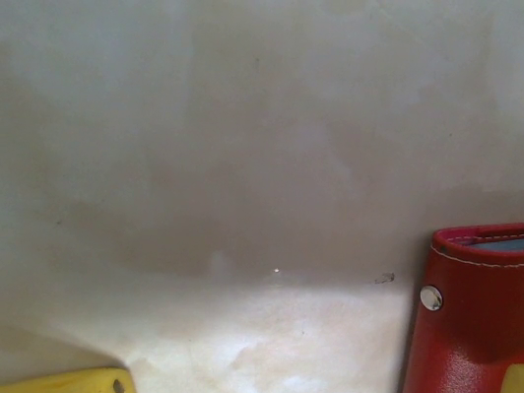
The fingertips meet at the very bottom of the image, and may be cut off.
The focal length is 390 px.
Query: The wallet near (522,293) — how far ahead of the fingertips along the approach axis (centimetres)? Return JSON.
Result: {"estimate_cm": 0.8}
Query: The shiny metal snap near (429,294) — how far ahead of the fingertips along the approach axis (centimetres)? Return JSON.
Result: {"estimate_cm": 1.5}
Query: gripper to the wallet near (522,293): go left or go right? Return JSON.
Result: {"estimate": "right"}
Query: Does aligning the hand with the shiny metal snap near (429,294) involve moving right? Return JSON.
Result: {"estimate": true}
